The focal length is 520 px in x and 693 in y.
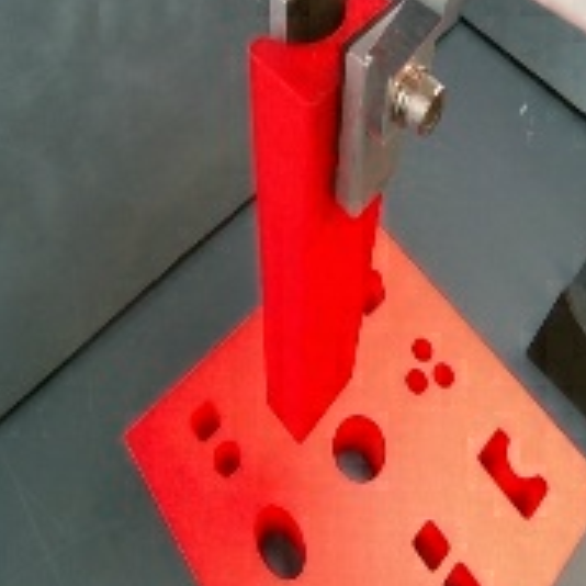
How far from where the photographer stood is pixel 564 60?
21.96 inches

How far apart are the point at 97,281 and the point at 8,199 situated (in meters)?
0.087

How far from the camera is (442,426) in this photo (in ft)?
1.158

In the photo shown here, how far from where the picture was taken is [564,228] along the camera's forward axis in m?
0.483

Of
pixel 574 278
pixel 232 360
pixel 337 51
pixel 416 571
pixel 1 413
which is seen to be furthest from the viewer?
pixel 574 278

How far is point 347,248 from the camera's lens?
0.179m

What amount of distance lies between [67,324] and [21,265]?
5.5 centimetres

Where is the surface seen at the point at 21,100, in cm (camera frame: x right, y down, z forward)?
(-17.8, -9.5, 33.4)

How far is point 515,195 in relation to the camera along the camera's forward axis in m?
0.499

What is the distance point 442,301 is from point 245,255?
0.582ft

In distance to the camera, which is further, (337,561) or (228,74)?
(228,74)

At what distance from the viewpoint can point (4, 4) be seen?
31.2cm

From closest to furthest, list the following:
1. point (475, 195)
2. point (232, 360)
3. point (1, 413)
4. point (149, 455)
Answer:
point (149, 455), point (232, 360), point (1, 413), point (475, 195)

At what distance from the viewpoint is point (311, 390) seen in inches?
8.66

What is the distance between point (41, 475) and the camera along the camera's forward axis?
388mm

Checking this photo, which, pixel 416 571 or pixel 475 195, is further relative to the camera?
pixel 475 195

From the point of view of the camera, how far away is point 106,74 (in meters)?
0.367

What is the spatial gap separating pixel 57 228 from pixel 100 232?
33 millimetres

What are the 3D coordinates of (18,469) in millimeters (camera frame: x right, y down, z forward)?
(-205, 98, 390)

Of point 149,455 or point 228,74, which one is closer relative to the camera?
point 149,455

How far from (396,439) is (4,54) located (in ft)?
1.031

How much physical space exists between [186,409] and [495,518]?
20.8 cm

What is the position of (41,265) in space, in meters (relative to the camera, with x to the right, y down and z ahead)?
(-0.184, -0.016, 0.377)
